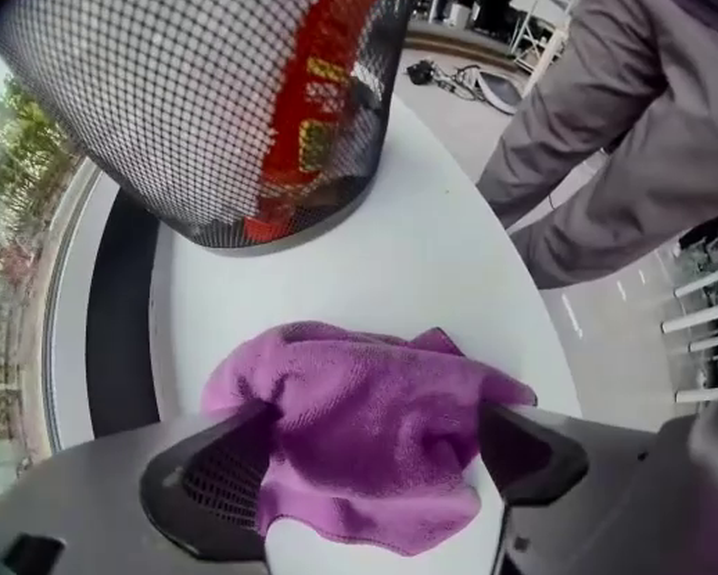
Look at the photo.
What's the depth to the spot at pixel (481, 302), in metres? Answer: About 0.148 metres
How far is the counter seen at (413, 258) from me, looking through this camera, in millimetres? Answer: About 160 millimetres
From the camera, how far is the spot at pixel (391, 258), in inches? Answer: About 6.3 inches
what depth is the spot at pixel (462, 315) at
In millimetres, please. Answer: About 147 millimetres
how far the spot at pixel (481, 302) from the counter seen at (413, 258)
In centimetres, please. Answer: About 6.4 centimetres
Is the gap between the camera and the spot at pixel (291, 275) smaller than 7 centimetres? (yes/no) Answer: No
